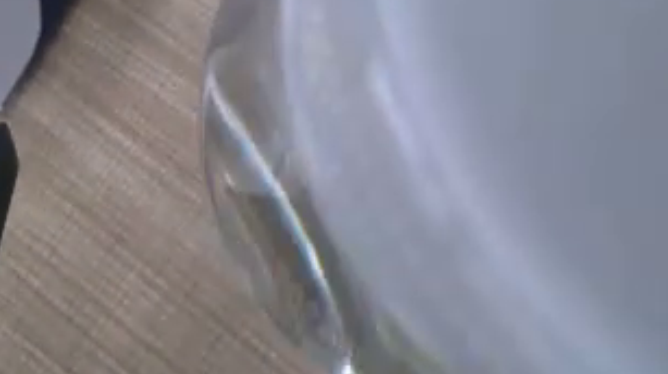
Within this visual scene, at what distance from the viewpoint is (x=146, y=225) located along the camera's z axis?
0.681 feet

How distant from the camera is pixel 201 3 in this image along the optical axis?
215 mm

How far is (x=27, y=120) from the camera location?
0.679 ft

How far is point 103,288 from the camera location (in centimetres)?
20.5

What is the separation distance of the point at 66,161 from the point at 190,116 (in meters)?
0.040

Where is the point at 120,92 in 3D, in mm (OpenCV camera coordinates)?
(-65, -29, 210)

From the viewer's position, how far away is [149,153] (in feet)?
0.686

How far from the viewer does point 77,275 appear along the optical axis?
205 mm

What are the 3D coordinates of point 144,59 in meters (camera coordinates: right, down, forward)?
(-0.058, -0.039, 0.212)

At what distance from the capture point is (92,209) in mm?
207

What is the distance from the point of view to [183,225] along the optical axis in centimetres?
20.8

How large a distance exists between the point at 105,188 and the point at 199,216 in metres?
0.030

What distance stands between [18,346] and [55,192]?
4.7 cm

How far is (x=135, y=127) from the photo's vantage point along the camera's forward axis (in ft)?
0.688

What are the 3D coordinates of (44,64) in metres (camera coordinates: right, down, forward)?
(-0.089, -0.038, 0.209)
